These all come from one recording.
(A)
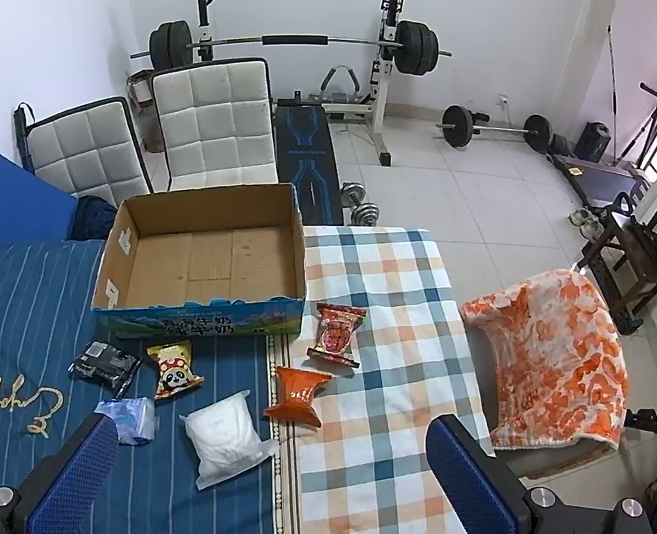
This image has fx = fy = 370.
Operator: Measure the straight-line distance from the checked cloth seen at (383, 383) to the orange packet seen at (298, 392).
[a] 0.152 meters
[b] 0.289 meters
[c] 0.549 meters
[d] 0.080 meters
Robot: [a] 0.152 meters
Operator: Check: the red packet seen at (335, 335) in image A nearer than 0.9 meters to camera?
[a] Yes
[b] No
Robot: [a] Yes
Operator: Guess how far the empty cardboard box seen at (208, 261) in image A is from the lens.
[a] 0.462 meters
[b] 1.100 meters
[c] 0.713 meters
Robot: [c] 0.713 meters
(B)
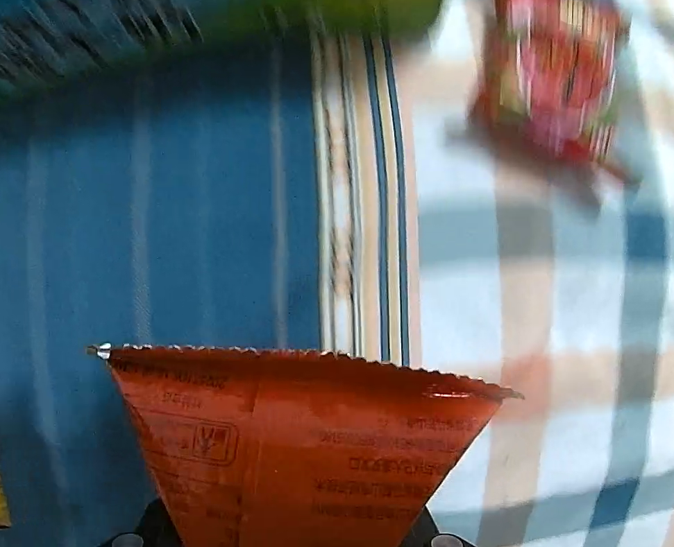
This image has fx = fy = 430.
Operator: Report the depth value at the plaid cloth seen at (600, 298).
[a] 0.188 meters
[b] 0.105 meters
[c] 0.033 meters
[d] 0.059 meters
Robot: [a] 0.188 meters
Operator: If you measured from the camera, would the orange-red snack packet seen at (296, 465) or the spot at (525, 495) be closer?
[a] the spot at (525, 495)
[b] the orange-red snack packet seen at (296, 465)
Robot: [b] the orange-red snack packet seen at (296, 465)
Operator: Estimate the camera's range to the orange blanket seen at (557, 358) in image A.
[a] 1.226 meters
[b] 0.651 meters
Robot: [b] 0.651 meters
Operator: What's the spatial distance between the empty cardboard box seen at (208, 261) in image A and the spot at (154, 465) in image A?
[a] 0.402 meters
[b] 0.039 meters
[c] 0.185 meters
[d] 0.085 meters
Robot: [a] 0.402 meters
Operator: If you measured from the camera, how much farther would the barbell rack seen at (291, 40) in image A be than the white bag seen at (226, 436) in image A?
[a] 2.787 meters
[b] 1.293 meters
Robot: [b] 1.293 meters
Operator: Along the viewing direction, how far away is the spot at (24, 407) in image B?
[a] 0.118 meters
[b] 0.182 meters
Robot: [b] 0.182 meters
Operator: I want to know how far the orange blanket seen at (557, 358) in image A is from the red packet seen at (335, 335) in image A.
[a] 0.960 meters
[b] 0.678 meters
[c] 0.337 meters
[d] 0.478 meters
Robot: [d] 0.478 meters
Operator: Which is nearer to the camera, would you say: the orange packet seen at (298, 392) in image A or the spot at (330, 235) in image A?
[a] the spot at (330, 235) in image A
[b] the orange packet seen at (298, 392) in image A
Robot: [b] the orange packet seen at (298, 392) in image A
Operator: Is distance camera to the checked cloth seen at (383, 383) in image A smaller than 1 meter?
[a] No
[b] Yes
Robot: [b] Yes
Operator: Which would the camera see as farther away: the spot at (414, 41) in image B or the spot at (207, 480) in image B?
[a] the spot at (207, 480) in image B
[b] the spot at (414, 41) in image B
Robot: [b] the spot at (414, 41) in image B
